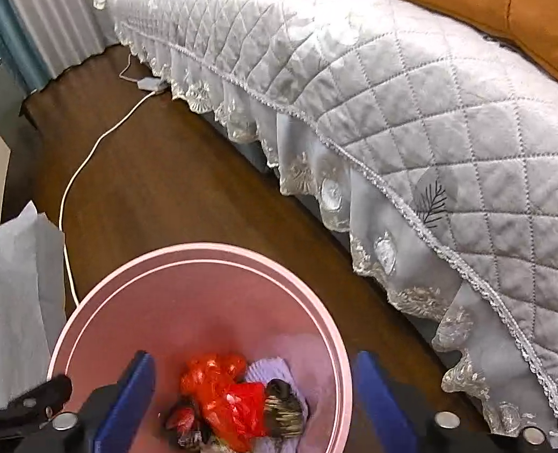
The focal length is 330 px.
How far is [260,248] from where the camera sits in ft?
1.995

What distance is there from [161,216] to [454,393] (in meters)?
0.658

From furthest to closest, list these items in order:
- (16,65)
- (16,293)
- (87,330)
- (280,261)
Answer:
(16,65), (280,261), (16,293), (87,330)

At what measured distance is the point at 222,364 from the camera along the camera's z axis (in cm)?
38.6

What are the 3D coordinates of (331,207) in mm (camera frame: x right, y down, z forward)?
(66, -24, 415)

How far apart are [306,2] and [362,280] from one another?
1.406 feet

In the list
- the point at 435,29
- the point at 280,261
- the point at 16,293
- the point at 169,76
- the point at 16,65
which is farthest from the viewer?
the point at 16,65

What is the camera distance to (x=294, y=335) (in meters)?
0.289

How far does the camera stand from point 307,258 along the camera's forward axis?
0.583m

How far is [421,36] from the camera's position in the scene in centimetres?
20.0

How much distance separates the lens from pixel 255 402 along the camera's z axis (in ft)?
1.135

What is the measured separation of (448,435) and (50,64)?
2292 millimetres

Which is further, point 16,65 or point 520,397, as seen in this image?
point 16,65

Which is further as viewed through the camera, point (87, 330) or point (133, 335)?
point (133, 335)

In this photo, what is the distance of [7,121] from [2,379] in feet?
3.297

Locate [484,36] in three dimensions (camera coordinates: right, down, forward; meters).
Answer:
(0.166, -0.159, 0.194)

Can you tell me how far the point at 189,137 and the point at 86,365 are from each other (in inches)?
28.38

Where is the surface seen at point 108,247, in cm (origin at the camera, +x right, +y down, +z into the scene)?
(-37.3, 3.8, 65.4)

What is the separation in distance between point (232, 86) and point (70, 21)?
181.9 centimetres

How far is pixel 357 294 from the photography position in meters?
0.530

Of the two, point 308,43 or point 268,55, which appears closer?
point 308,43

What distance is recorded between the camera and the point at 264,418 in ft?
1.101

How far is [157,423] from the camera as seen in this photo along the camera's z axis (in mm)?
335
